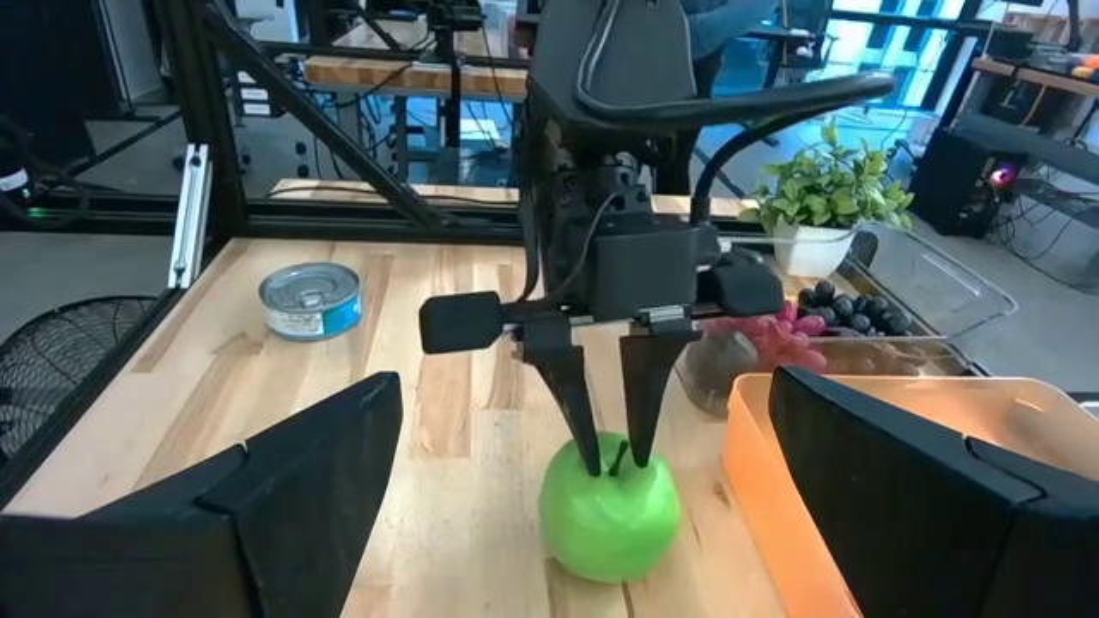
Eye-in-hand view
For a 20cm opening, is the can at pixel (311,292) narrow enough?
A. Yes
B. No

A

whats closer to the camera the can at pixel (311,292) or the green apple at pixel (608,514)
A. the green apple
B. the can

A

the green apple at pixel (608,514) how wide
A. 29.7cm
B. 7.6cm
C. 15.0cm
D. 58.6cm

B

